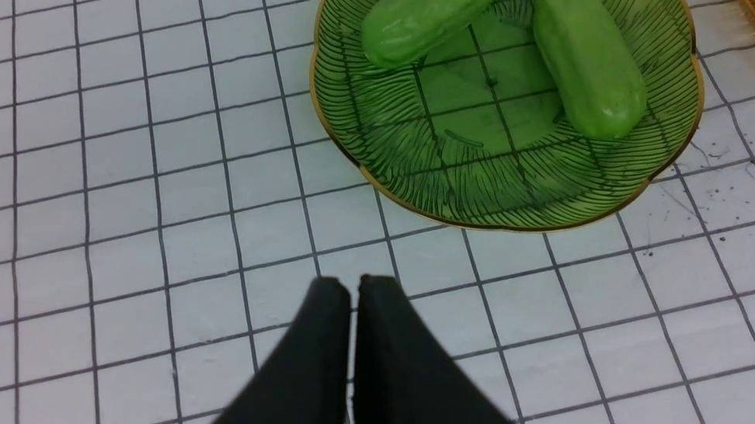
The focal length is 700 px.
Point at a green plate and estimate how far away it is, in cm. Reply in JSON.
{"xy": [474, 175], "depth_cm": 45.6}
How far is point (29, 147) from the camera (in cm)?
49.2
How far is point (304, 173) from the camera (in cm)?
46.9
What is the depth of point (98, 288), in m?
0.446
